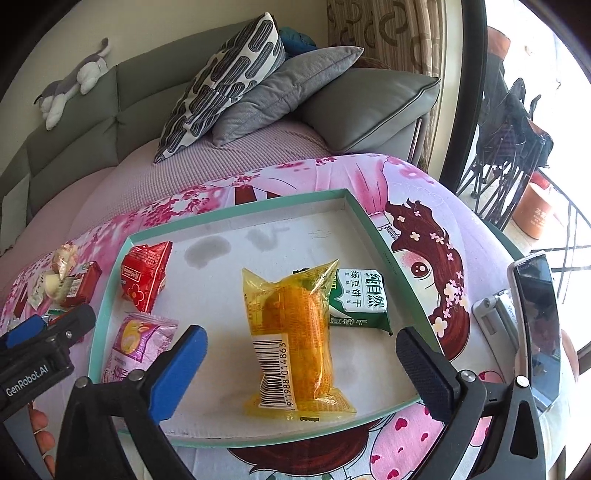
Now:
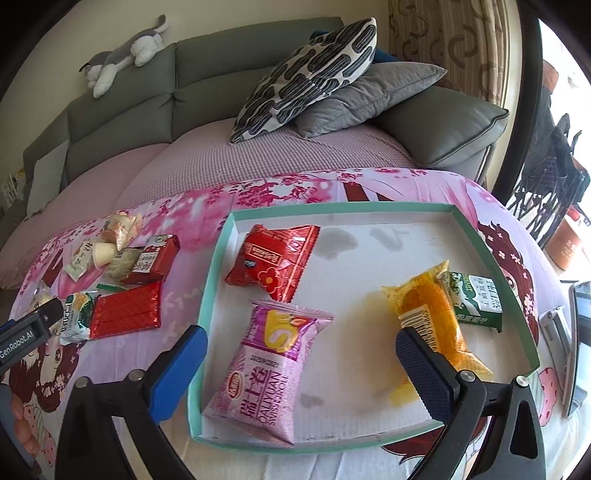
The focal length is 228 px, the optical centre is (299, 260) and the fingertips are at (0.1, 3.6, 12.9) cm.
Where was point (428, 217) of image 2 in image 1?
[317, 207]
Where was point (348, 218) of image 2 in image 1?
[226, 224]
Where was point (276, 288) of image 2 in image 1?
[139, 301]
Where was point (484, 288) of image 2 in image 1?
[358, 284]
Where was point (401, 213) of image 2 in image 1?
[284, 209]
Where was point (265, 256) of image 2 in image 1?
[131, 274]
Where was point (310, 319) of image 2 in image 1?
[153, 326]
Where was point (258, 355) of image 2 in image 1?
[117, 356]
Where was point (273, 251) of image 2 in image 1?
[135, 270]
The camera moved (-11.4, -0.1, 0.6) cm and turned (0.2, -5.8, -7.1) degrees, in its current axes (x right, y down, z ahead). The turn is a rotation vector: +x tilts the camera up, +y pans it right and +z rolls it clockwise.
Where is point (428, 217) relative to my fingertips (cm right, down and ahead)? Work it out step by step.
Same point in image 1: (317, 207)
Lens distortion: too large to triangulate
Estimated depth ≈ 26.0 cm
Right of the camera ≈ 16.9 cm
Down from the camera ≈ -5.7 cm
From the fingertips = (right, down, depth) − fingertips = (16.9, -5.7, 26.0) − (0.1, 3.6, 12.9) = (16.8, -9.3, 13.1) cm
Between the fingers? no
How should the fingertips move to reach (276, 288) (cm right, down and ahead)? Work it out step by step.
Same point in image 1: (139, 301)
Lens distortion: too large to triangulate
Estimated depth ≈ 17.7 cm
Right of the camera = (x − centre x) × depth / focal length = (276 − 299) × 17.7 / 228 = -1.8 cm
Down from the camera = (y − centre y) × depth / focal length = (288 − 260) × 17.7 / 228 = 2.2 cm
From the fingertips = (right, down, depth) − fingertips = (-1.8, 2.2, 17.7) − (0.1, 3.6, 12.9) = (-1.9, -1.4, 4.8) cm
Between the fingers? no
